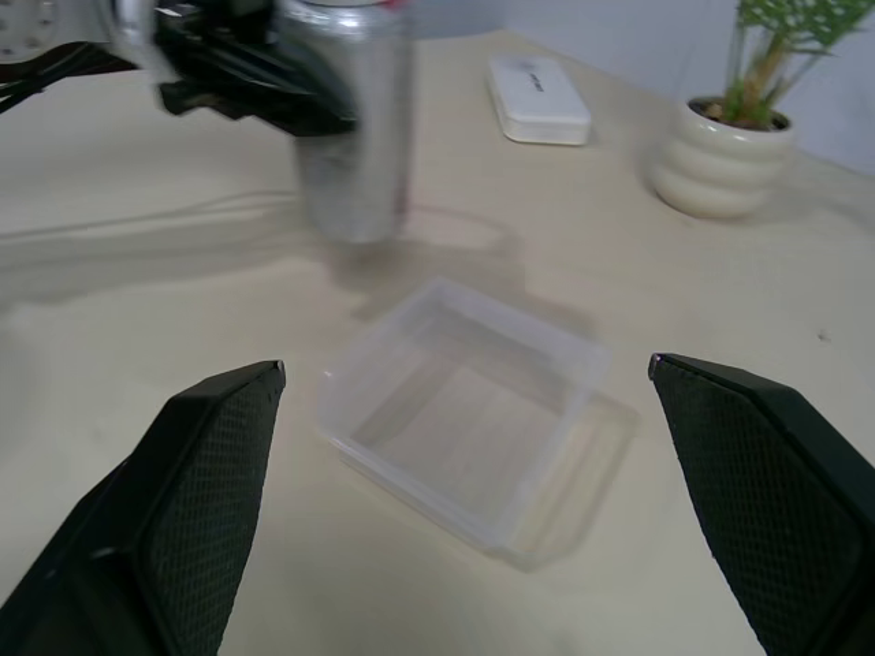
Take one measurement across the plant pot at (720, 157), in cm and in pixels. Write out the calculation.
Physical span ~ 9.8 cm
Opposite edges: (669, 133), (774, 184)
Span in pixels = sqrt((774 - 669)**2 + (184 - 133)**2) = 117 px
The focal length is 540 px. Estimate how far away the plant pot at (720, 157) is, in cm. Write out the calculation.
Distance = focal length * physical span / span in pixels = 540 * 9.8 / 117 = 45.2 cm
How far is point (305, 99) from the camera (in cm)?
23.5
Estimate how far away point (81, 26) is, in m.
0.239
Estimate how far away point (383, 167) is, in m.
0.275
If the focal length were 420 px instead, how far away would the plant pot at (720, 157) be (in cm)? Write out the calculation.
Distance = focal length * physical span / span in pixels = 420 * 9.8 / 117 = 35.2 cm
